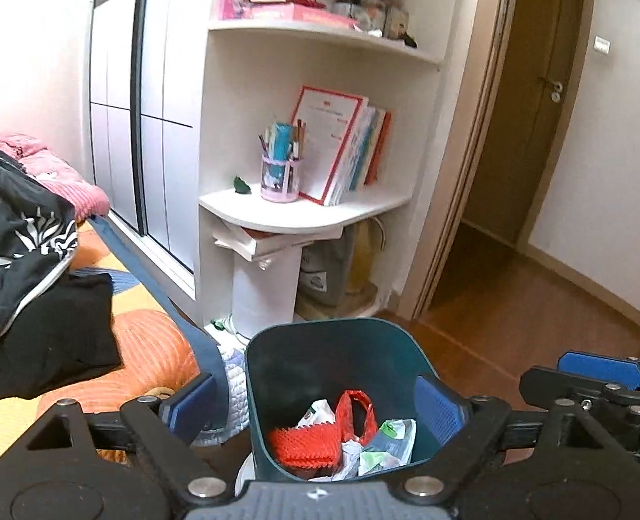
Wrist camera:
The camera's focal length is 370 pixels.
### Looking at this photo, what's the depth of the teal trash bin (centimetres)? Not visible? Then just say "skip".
Its depth is about 53 cm.

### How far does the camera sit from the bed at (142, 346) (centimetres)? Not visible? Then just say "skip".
That's 47 cm.

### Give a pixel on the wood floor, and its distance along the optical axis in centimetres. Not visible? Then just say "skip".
(507, 355), 118 cm

